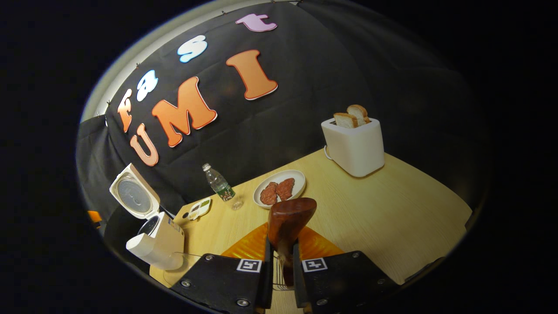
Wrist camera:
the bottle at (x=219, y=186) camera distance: 0.441 meters
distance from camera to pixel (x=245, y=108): 0.572 meters
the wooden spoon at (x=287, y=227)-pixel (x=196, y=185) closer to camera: the wooden spoon at (x=287, y=227)
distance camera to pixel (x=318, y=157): 0.579 meters
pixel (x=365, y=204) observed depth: 0.261 meters
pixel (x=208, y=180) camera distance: 0.436 meters
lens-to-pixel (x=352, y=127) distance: 0.305 meters
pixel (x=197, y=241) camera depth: 0.364 meters
